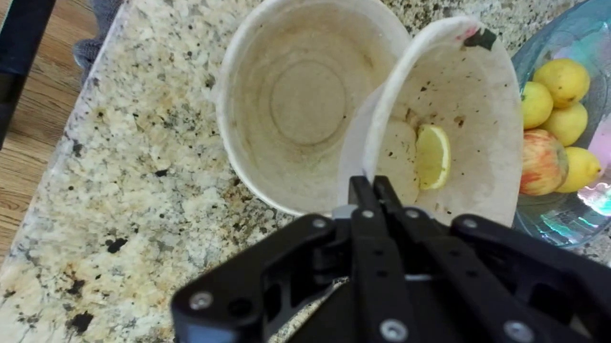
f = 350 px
how long the lemon wedge near (434, 157) is?
A. 4.4 cm B. 2.3 cm C. 1.2 cm
A. 4.4 cm

Hey, how wide's the lemon wedge near (434, 157)?
2.3 cm.

What depth would a depth sensor at the camera report for the lemon wedge near (434, 157)?
A. 23.8 cm B. 93.9 cm C. 47.2 cm
A. 23.8 cm

